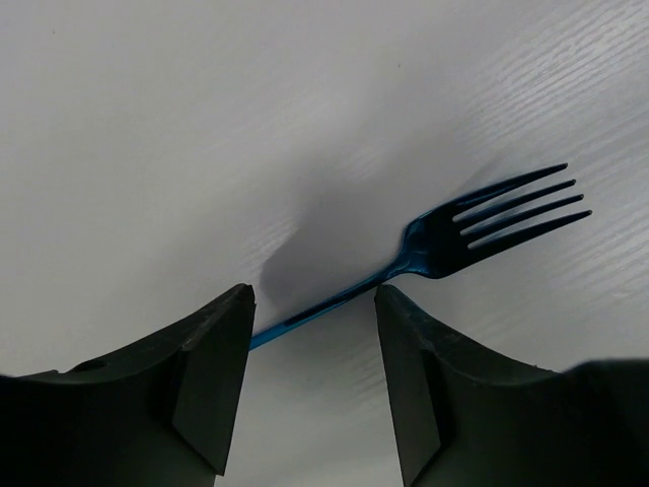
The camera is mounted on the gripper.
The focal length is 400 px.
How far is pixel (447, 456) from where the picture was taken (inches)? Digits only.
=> 2.7
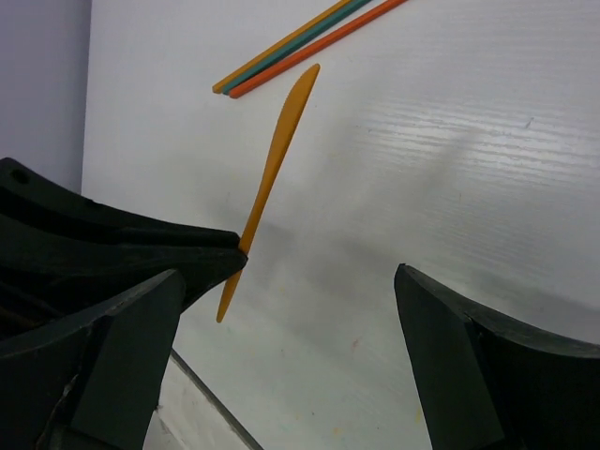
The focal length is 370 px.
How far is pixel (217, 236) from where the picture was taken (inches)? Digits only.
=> 8.1
